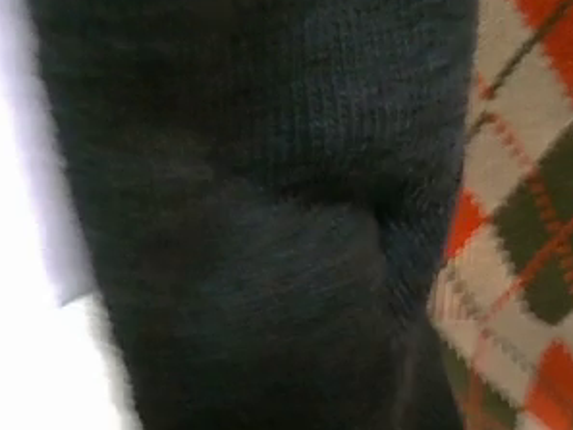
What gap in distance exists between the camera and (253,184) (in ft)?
0.25

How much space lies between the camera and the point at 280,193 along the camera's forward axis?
7.9 centimetres

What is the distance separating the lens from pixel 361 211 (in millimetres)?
85

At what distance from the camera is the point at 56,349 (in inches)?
24.46

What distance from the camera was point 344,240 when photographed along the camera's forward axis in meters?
0.08

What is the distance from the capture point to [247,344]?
7.8cm

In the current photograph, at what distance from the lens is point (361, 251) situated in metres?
0.09

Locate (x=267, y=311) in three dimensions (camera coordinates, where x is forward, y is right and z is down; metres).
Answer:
(0.078, -0.002, 0.010)

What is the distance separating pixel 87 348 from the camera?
61.7cm

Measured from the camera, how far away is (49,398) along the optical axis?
57.9 centimetres
